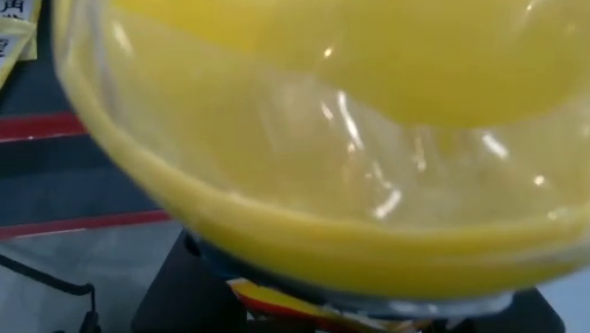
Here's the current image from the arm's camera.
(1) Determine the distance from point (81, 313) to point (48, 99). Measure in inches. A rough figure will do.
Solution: It's about 25 inches.
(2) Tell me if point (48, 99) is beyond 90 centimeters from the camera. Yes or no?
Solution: no
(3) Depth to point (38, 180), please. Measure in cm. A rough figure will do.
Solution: Looks like 95 centimeters.
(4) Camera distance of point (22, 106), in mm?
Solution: That's 575 millimeters.
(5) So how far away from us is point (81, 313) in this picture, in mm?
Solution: Estimated at 960 millimeters.
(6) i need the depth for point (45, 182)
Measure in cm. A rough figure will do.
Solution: About 95 centimeters.
